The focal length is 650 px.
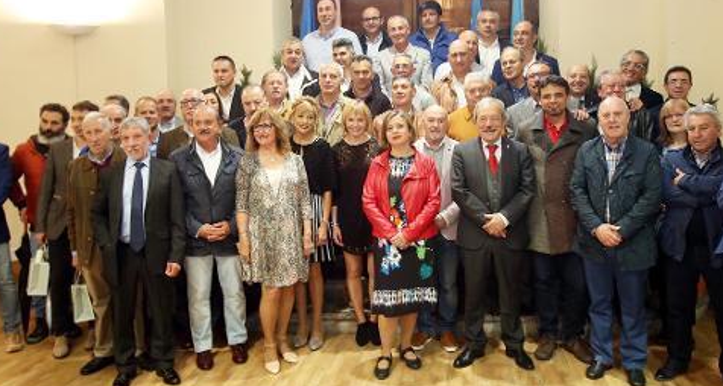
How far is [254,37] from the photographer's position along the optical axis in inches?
268

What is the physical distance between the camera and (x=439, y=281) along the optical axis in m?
4.13

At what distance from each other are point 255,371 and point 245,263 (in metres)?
0.67

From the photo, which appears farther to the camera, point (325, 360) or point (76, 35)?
point (76, 35)

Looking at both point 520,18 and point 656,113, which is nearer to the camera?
point 656,113

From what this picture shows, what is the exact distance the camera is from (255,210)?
12.6ft

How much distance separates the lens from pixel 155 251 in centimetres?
377

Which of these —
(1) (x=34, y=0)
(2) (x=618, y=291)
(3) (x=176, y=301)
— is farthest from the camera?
(1) (x=34, y=0)

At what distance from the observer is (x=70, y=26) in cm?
630

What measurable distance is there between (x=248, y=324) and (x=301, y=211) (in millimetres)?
1139

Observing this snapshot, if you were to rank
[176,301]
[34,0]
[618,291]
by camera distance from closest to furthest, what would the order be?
[618,291], [176,301], [34,0]

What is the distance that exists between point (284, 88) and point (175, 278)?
1.52 metres

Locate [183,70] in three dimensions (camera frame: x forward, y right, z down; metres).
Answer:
(6.84, -1.85, -1.27)

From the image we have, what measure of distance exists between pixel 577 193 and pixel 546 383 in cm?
108

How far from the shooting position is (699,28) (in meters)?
5.62

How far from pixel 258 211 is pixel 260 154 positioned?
349 mm

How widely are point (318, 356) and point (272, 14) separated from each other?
3.94m

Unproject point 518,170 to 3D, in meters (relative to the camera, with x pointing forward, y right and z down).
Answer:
(3.80, 0.92, -0.13)

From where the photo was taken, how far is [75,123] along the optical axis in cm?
431

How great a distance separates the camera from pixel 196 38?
22.5 ft

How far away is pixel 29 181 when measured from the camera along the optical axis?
4626mm

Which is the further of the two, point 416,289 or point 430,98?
point 430,98

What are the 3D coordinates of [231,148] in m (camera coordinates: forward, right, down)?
(4.03, -0.80, -0.27)
